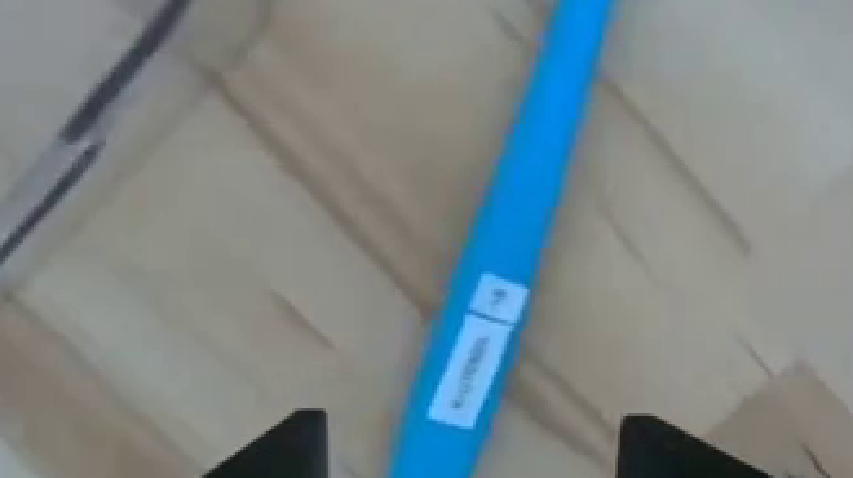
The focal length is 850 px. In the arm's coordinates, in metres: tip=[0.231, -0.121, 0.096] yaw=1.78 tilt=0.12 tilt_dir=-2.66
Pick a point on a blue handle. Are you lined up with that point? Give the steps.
Blue handle: at (474, 334)
Going straight down, the gripper lands at: (454, 279)
Offset right in the image ≈ 0.005 m
Offset up in the image ≈ -0.013 m
Image right, in the arm's axes = (cos(yaw), sin(yaw)) = (cos(1.78), sin(1.78)) = (-0.208, 0.978)
Image up, in the arm's axes = (-sin(yaw), cos(yaw)) = (-0.978, -0.208)
Move = offset right × image right + offset up × image up = 0.005 × (-0.208, 0.978) + (-0.013) × (-0.978, -0.208) = (0.012, 0.008) m
Goal = tip + move = (0.231, -0.121) + (0.012, 0.008) = (0.243, -0.113) m
Length of the move = √(0.012² + 0.008²) = 0.014 m
Lined up (within 0.02 m)? 0.014 < 0.02, so yes
